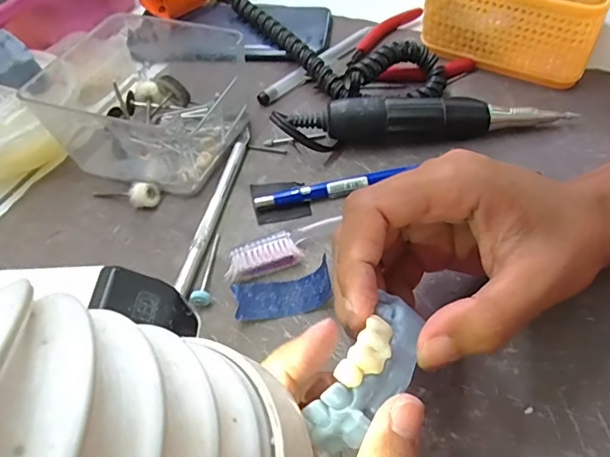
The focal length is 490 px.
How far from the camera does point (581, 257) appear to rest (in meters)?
0.183

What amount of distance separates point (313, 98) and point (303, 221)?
0.116 m

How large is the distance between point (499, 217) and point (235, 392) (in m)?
0.126

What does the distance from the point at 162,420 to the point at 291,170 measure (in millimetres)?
255

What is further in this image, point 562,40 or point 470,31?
point 470,31

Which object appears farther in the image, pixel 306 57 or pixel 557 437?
pixel 306 57

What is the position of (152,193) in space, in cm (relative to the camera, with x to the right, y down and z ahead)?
(-8.9, -2.1, 30.7)

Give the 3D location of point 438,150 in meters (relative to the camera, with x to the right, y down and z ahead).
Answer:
(0.089, -0.052, 0.318)

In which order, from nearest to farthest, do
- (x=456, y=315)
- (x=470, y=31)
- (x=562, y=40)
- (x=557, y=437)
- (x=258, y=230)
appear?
(x=456, y=315) < (x=557, y=437) < (x=258, y=230) < (x=562, y=40) < (x=470, y=31)

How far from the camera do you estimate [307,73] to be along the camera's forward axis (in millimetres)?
370

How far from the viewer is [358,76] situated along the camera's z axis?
0.325 m

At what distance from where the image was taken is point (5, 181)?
1.101ft

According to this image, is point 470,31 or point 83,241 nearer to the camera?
point 83,241

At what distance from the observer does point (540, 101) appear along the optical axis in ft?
1.145

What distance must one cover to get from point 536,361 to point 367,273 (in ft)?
0.371

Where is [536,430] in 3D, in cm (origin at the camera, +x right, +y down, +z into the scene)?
(10.2, 8.9, 20.7)

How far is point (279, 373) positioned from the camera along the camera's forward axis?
149 mm

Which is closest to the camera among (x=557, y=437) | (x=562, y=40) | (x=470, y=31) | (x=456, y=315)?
(x=456, y=315)

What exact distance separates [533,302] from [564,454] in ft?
0.265

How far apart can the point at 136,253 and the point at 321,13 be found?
0.264 metres

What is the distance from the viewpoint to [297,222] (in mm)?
293

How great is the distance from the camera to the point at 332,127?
31.3 cm

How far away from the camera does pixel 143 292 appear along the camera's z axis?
8.02 inches
